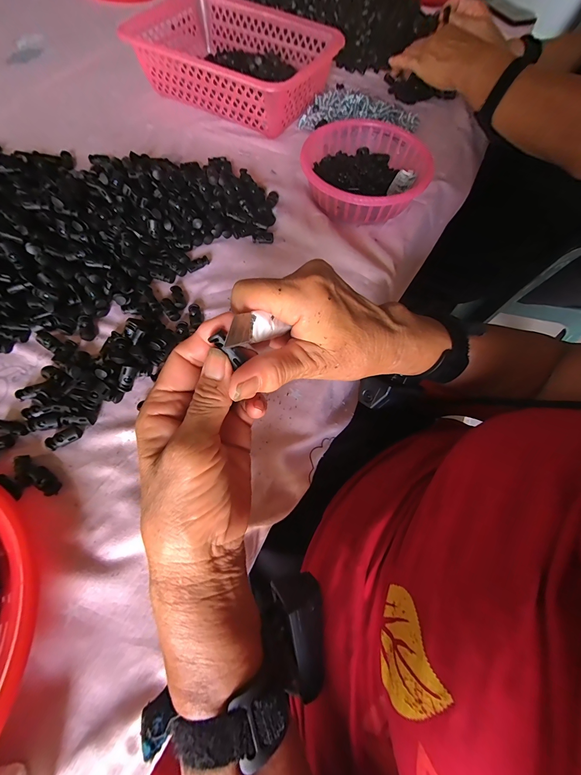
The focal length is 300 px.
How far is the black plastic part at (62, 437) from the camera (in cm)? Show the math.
Edge pixels: (45, 446), (84, 428)
Physical span ≈ 4.0 cm
Span in the image = √((84 − 45)² + (446 − 428)²) = 43 px
Distance from the camera = focal length × physical span / span in the image = 300 × 4.0 / 43 = 27.9 cm
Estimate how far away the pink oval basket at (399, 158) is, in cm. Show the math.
Edge pixels: (301, 167), (434, 167)
Physical span ≈ 18.6 cm
Span in the image = 434 − 301 = 133 px
Distance from the camera = focal length × physical span / span in the image = 300 × 18.6 / 133 = 42.0 cm
